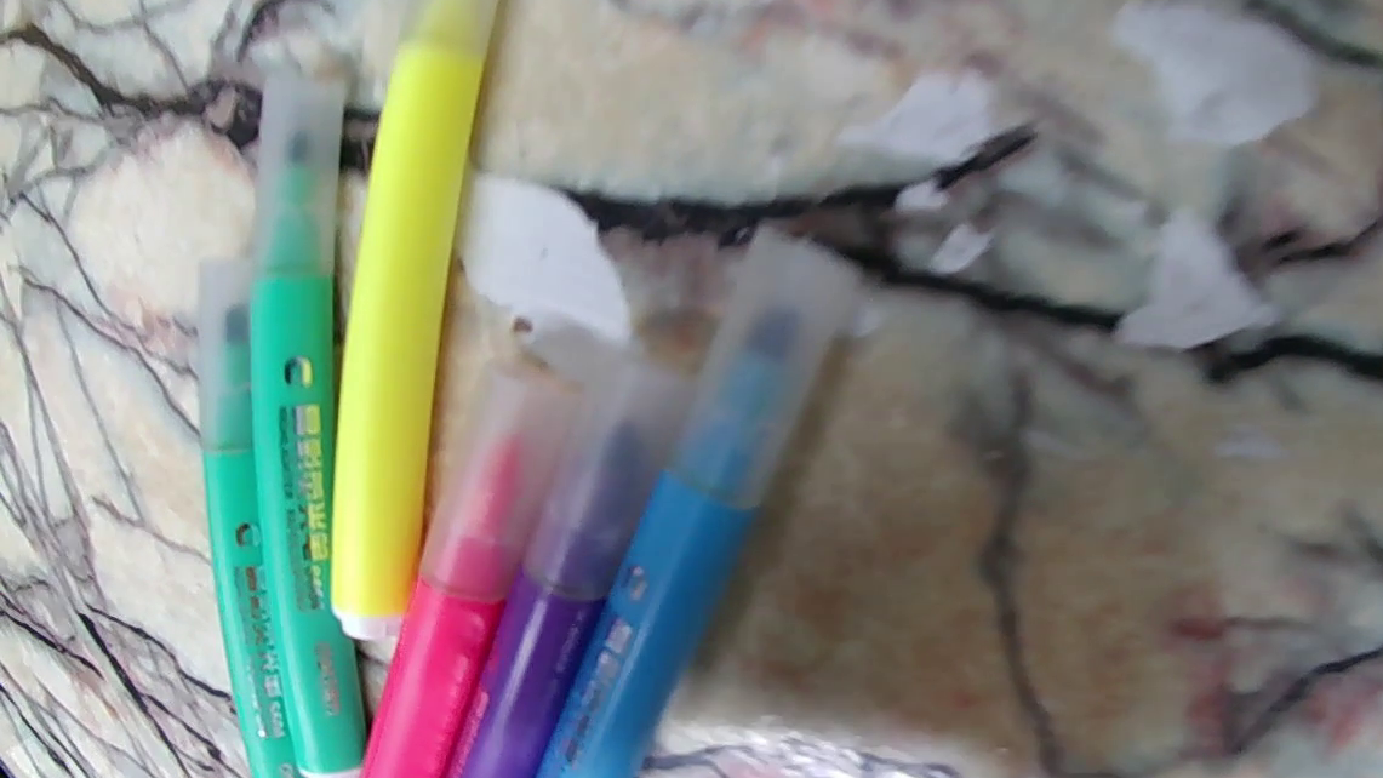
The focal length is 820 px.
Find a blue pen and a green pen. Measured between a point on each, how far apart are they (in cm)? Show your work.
Blue pen: pixel (794, 295), depth ≈ 11.4 cm
Green pen: pixel (304, 114), depth ≈ 12.5 cm
Offset across the image ≈ 9.0 cm
Depth offset = 12.5 − 11.4 = 1.1 cm
Distance = √(offset across the image² + depth offset²) = √(9.0² + 1.1²) = 9.1 cm
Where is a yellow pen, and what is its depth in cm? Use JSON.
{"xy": [439, 67], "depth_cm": 11.5}
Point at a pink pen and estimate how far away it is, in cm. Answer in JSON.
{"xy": [487, 510], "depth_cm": 11.8}
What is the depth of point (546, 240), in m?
0.124
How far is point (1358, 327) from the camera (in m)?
0.094
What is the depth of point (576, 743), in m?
0.119
